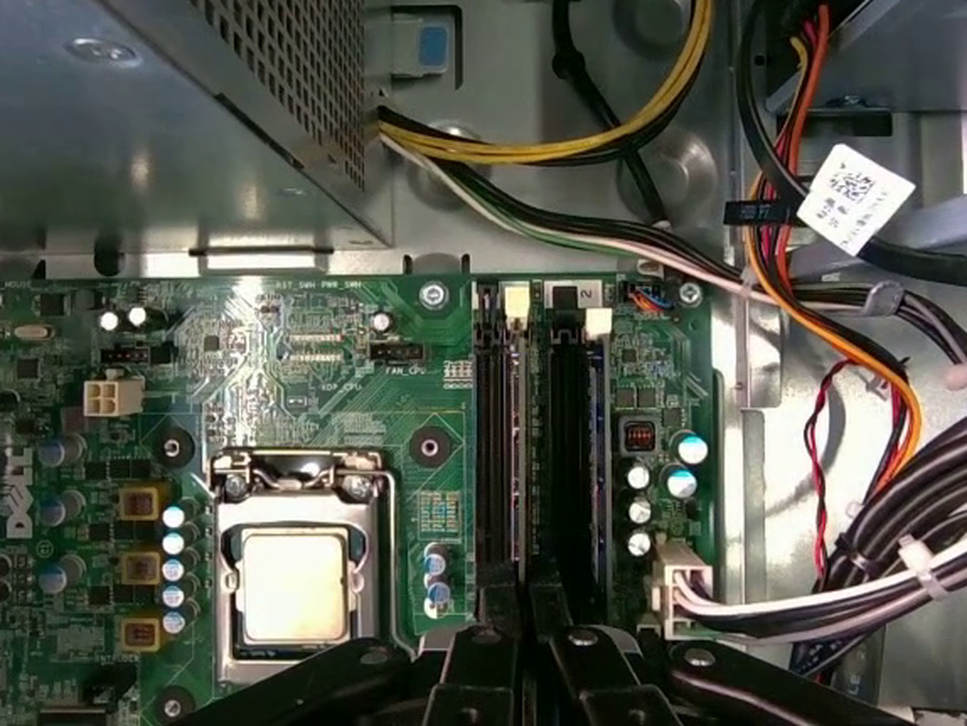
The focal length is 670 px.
> To tow the square silver processor socket toward the nearer side edge of the picture, do you pull it left?
Yes.
> If this photo were mirrored left to right, would the square silver processor socket end up on the left half?
No.
> Is the pixel column number of the motherboard at pixel column 214, row 480 higher than that of the image's centre column?
No.
